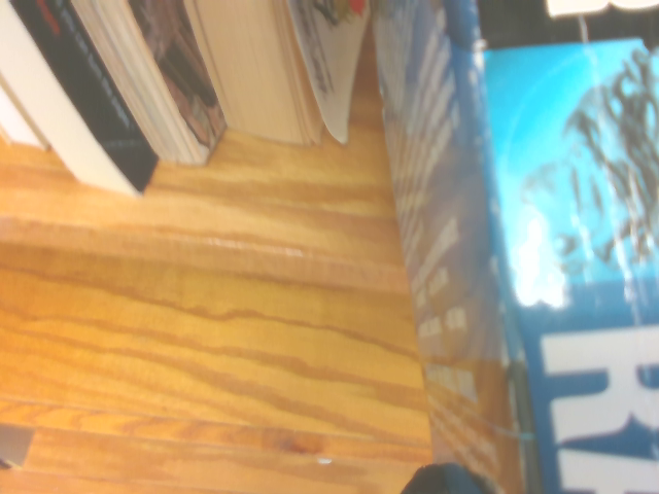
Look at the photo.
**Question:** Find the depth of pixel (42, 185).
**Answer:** 17.7 centimetres.

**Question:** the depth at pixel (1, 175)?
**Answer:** 17.7 centimetres.

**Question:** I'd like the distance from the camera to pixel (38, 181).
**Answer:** 17.8 centimetres.

